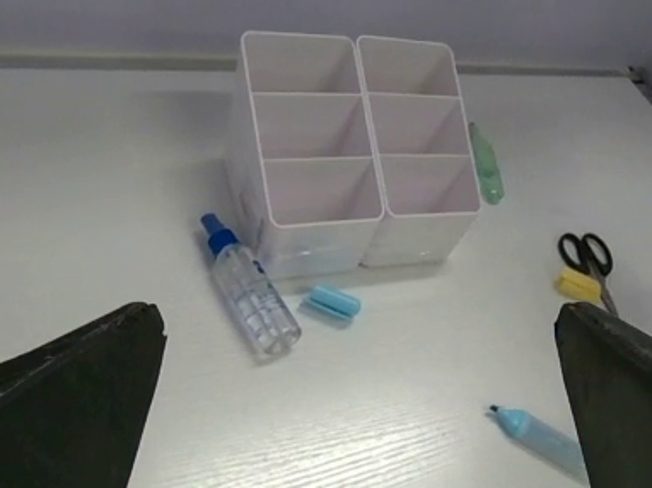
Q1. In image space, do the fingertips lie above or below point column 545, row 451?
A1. above

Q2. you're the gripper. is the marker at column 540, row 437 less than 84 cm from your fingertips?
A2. yes

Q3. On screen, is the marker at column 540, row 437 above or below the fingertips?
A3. below

